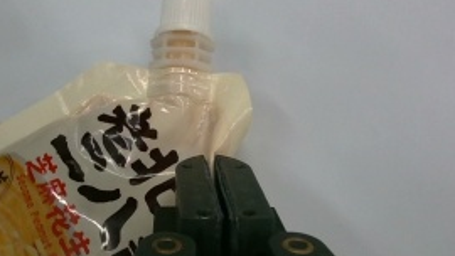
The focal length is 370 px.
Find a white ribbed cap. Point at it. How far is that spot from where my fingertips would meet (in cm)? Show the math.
Where the fingertips would meet: pixel (206, 184), depth ≈ 11.2 cm
White ribbed cap: pixel (187, 0), depth ≈ 9.6 cm
Forward = object depth - fingertip depth = 9.6 - 11.2 = -1.6 cm
Right of the fingertips ≈ -0.6 cm
Down from the fingertips ≈ -4.9 cm
Distance = √(forward² + right² + down²) = √((-1.6)² + (-0.6)² + (-4.9)²) = 5.2 cm
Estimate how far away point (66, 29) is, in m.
0.157
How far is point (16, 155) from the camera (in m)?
0.118
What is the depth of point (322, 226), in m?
0.118
